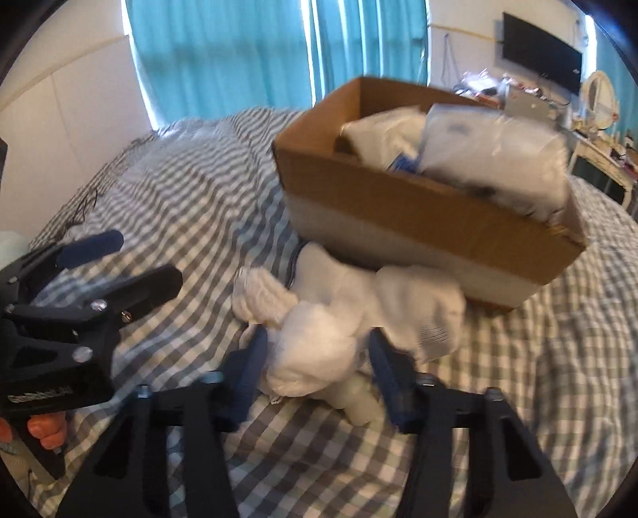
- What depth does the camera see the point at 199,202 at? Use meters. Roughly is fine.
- 0.26 m
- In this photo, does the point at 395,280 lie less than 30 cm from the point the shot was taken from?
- Yes
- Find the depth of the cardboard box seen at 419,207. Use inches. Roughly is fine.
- 5 in
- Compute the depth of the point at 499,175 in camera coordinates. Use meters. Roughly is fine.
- 0.09 m
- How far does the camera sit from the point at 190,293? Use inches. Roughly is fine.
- 8 in
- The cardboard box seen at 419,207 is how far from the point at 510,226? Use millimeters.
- 53 mm
